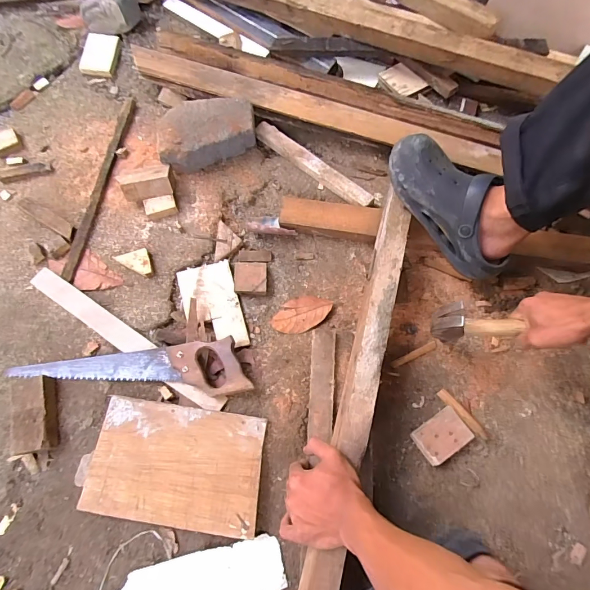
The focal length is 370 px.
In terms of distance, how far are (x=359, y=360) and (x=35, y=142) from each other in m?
0.854

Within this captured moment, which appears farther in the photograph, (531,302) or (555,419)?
(555,419)

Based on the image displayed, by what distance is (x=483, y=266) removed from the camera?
59.6 cm

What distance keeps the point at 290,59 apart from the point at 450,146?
41.2 centimetres

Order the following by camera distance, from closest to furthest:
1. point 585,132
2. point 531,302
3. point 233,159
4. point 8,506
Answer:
point 585,132, point 531,302, point 8,506, point 233,159

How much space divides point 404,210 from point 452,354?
26.4 cm

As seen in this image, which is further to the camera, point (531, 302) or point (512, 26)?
point (512, 26)

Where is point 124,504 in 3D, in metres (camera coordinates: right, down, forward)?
(-0.260, 0.319, 0.561)

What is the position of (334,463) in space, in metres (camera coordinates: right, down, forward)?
(0.050, 0.214, 0.471)

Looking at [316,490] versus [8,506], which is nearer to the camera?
[316,490]

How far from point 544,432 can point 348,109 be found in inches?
28.07

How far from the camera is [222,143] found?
0.744 metres

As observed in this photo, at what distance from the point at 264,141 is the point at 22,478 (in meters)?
0.752

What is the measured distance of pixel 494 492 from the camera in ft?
1.862

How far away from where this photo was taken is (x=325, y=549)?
45.0cm

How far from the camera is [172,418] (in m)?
0.599

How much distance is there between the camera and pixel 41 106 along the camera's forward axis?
87.3cm

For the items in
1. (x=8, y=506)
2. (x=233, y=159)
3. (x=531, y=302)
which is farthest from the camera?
(x=233, y=159)

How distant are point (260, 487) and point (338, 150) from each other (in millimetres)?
680

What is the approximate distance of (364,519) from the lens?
0.388 m

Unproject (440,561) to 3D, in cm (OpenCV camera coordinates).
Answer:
(11.2, 20.4, 28.3)

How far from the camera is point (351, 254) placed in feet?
2.356

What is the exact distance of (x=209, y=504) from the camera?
56.1cm
